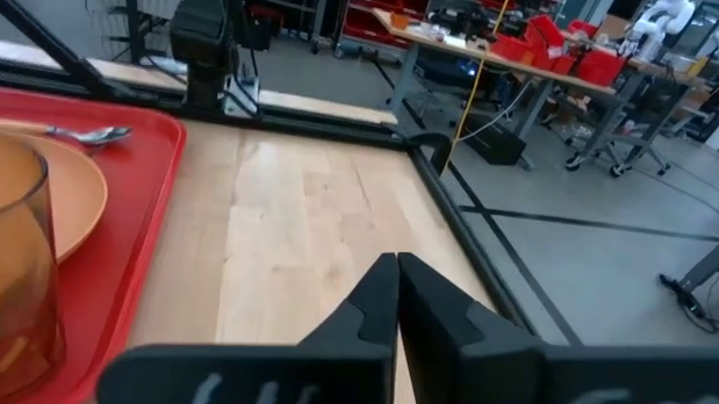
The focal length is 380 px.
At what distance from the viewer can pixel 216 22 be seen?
0.530 m

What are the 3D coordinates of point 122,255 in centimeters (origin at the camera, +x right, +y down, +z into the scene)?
(-22.1, 5.0, 34.4)

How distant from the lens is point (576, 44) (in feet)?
7.971

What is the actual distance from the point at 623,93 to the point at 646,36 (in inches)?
14.93

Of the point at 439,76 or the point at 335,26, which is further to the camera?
the point at 335,26

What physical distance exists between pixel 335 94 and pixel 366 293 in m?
3.146

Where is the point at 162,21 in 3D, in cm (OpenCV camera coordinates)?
(-125.2, -114.3, 234.8)

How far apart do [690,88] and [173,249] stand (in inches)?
145.31

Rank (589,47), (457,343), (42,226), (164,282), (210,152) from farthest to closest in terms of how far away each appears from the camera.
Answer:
(589,47) → (210,152) → (164,282) → (42,226) → (457,343)

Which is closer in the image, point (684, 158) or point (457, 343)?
point (457, 343)

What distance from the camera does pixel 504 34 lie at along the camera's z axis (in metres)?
2.646

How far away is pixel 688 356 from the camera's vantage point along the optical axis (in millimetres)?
34

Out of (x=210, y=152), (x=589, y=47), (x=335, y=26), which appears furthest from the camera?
(x=335, y=26)

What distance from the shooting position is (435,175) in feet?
1.994

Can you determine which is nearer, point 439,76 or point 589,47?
point 589,47

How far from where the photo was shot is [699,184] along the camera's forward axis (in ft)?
12.154

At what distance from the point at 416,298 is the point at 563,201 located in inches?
116.00

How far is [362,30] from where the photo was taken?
13.276 ft

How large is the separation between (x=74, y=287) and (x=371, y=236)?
0.982ft

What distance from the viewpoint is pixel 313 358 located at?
0.034 meters

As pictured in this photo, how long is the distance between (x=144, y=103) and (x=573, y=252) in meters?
2.260

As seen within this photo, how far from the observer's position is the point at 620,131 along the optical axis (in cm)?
308.7

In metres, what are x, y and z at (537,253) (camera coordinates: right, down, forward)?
(0.974, 0.284, 2.050)
